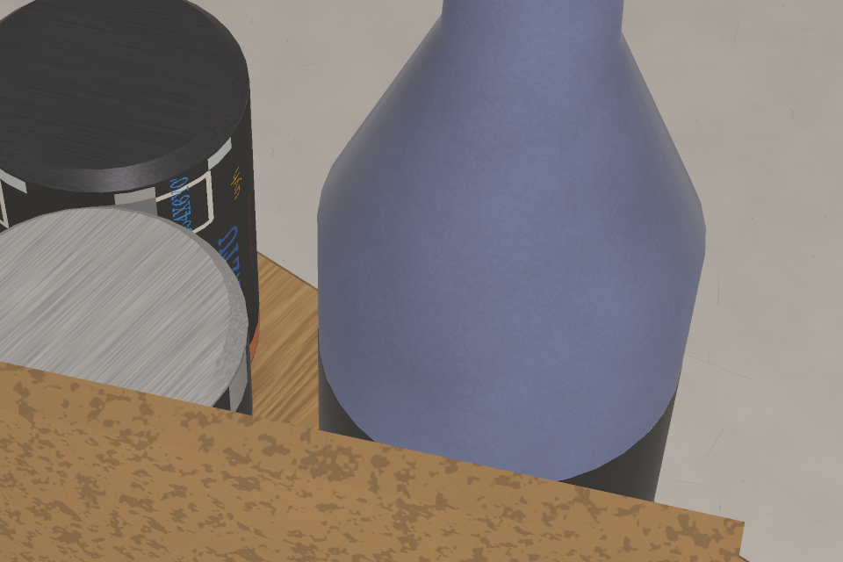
**Question:** If you measured from the camera, would the spot at [152, 456] or the spot at [170, 48] be closer?
**Answer:** spot at [152, 456]

**Question:** Estimate the distance that separates the spot at [41, 393] and the spot at [784, 529]. (in cm) Number only.
**Answer:** 102.3

**Question:** I want to know how far the spot at [802, 79] is from the camera. (in cm) Number only.
**Answer:** 156.7

**Question:** In the actual world, the spot at [205, 255] is how far from the spot at [821, 311] (cm)? Number only.
**Answer:** 97.4

**Question:** Pick the farther one: the spot at [821, 311] or the spot at [41, 393].
**Answer:** spot at [821, 311]

**Question:** How far away from the viewer does the spot at [205, 255] sit (cm)? Number only.
**Answer:** 51.1

